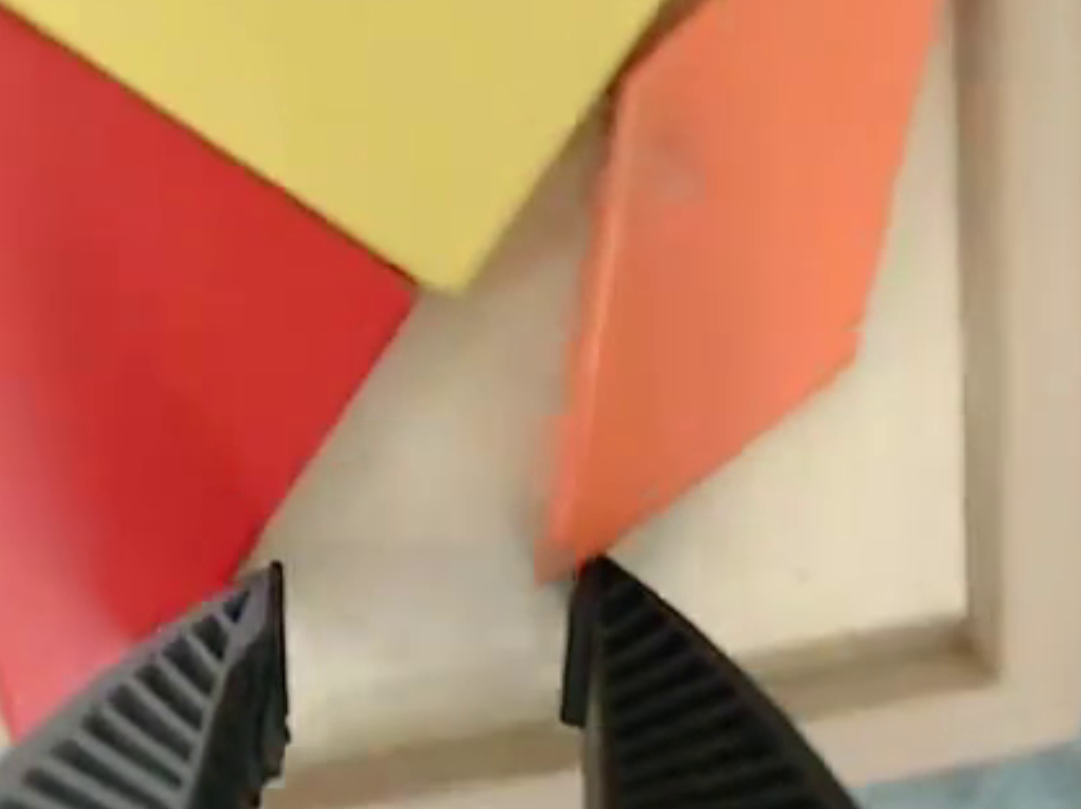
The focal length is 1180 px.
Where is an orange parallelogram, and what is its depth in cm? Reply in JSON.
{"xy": [747, 224], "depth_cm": 10.4}
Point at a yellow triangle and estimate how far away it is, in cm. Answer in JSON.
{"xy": [309, 16], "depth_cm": 9.2}
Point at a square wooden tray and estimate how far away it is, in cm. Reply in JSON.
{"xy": [1033, 353], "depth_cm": 10.9}
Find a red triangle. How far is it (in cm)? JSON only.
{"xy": [50, 330], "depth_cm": 10.2}
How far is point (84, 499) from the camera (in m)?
0.109
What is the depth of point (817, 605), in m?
0.123
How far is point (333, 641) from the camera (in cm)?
12.6
